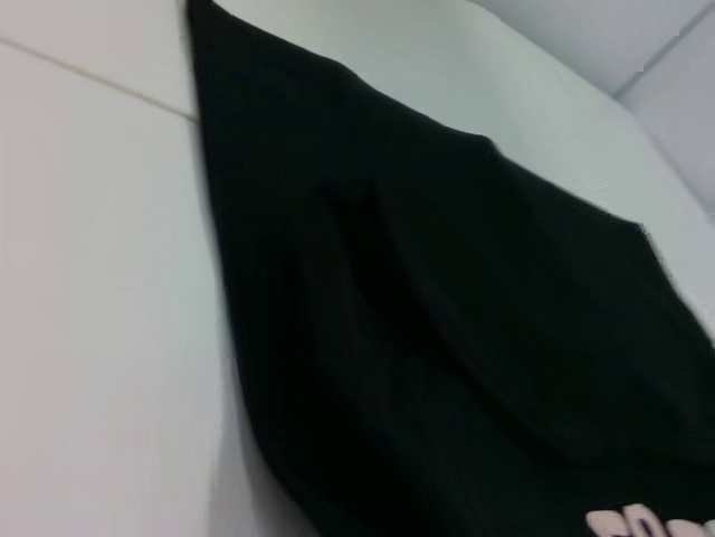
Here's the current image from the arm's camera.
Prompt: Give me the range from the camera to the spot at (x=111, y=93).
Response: 32.0 centimetres

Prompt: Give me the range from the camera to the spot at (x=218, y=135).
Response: 34.5 centimetres

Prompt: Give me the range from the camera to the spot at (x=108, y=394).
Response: 21.6 centimetres

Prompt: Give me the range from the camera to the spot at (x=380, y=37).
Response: 61.6 centimetres

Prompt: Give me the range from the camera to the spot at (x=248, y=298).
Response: 27.8 centimetres

